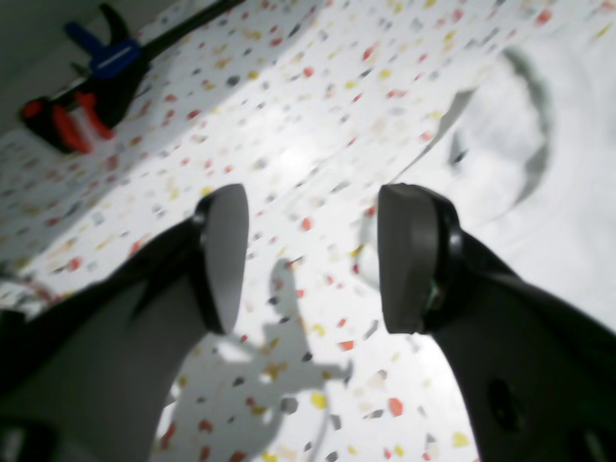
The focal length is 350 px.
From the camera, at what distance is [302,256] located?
0.324m

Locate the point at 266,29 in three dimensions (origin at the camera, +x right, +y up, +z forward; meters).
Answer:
(-0.048, 0.234, 0.409)

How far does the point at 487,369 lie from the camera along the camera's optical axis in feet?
0.234

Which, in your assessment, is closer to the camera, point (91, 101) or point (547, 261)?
point (547, 261)

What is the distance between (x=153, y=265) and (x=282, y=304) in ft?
0.804

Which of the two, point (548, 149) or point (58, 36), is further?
point (58, 36)

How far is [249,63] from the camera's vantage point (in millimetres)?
400

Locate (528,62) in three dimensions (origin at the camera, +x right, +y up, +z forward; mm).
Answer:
(210, 160, 323)

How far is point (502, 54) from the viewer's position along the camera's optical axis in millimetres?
334

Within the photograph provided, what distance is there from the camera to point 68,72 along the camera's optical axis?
1.434ft

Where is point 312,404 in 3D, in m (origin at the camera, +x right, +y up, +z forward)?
(0.004, -0.143, 0.285)

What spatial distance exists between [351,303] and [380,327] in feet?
0.104

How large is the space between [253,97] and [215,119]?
4.7 cm

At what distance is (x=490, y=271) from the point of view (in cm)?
7.6

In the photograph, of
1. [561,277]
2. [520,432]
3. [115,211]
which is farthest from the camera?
[115,211]

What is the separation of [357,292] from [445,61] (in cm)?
24.8

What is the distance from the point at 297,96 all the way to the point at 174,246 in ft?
1.071

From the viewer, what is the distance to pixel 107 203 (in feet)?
1.259

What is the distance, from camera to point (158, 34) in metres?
0.432

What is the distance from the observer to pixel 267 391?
11.61 inches

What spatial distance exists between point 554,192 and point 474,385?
280 mm

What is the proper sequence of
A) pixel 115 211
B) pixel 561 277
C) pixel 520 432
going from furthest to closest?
pixel 115 211 → pixel 561 277 → pixel 520 432

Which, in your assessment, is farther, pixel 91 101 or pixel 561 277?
pixel 91 101
